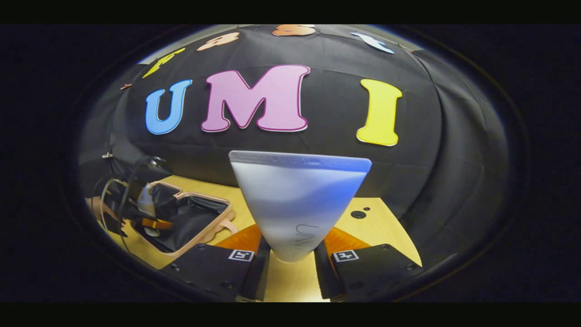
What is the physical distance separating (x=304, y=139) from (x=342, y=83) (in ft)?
0.793

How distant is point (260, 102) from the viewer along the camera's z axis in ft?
1.114

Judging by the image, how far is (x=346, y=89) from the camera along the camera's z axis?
0.979ft

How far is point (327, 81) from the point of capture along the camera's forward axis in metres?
0.292

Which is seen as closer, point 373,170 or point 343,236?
point 343,236

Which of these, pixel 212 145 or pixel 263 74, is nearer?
pixel 263 74

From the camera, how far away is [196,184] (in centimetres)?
54.5

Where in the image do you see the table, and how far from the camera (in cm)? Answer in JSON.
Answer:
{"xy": [381, 227], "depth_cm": 33.0}

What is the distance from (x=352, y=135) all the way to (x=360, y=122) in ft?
0.182

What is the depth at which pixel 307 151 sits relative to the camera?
1.370ft

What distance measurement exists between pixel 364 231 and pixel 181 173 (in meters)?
0.847

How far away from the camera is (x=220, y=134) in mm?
403

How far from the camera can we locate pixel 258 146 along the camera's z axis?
1.385ft

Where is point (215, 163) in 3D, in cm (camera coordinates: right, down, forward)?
(-29.4, -5.0, 47.8)

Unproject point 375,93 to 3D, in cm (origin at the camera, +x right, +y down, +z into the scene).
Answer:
(27.1, -29.4, 28.5)

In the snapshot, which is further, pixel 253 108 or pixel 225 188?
pixel 225 188

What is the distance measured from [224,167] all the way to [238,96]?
302 millimetres

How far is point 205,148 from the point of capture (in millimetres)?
441
